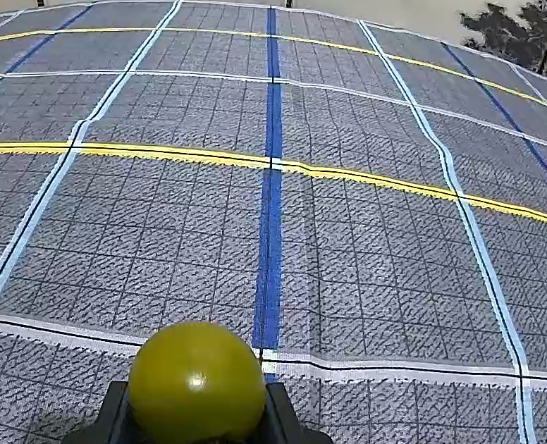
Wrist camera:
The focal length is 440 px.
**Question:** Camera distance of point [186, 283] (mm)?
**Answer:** 154 mm.

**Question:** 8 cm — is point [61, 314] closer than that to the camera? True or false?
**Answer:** False.

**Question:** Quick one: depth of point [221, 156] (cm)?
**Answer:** 21.7 cm.

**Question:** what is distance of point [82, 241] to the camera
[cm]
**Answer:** 16.2 cm.

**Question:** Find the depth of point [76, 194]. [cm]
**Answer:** 18.3 cm.

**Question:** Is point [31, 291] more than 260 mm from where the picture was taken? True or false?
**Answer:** False.

